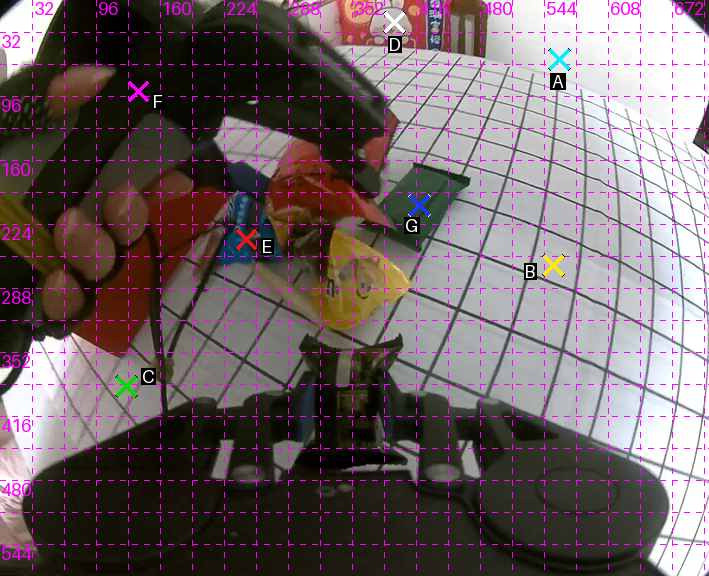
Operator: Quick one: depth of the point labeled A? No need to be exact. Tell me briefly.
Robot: Somewhere near 65cm.
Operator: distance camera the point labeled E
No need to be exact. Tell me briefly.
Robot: The depth is 23cm.
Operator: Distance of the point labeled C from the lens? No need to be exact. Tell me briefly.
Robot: Roughly 23cm.
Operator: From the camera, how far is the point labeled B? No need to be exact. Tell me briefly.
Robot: 21cm.
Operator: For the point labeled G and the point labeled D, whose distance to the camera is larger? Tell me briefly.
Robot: Farther: the point labeled D
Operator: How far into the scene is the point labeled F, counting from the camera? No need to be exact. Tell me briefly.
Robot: Its depth is about 8cm.
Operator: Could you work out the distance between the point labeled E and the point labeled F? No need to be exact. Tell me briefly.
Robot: ~16cm
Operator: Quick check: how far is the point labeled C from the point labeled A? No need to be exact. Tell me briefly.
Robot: I get 125cm.
